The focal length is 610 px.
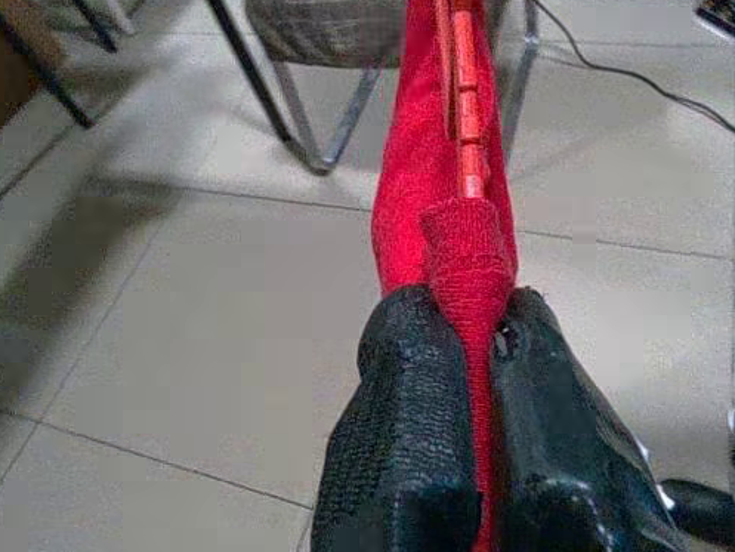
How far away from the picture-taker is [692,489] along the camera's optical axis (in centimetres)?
73.7

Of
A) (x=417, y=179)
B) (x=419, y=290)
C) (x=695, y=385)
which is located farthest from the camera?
(x=695, y=385)

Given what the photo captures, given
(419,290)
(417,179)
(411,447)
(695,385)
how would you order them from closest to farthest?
1. (411,447)
2. (419,290)
3. (417,179)
4. (695,385)

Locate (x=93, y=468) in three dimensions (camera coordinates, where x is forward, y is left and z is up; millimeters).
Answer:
(1027, 450, -318)

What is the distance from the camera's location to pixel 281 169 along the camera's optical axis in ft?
4.292

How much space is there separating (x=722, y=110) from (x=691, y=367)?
51.6cm

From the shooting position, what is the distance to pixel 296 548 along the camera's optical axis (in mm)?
883

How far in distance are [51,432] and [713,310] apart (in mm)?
1120

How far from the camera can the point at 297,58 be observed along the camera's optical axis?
1016mm

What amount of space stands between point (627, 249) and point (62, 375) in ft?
3.418

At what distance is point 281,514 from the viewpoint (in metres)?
0.914

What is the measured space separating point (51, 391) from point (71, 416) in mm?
76

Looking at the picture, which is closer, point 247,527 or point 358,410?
point 358,410

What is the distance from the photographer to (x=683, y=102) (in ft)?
3.632

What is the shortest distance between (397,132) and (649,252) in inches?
37.66

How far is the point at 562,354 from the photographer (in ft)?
0.235

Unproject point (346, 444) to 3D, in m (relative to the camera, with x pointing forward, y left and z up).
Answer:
(0.066, 0.002, -0.018)

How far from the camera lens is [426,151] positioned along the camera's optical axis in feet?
0.438

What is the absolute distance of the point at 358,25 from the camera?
935mm

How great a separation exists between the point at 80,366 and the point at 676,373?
102.7 centimetres

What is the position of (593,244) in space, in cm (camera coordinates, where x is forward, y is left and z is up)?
(103.5, -40.0, 5.4)

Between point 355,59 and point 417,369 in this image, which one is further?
point 355,59
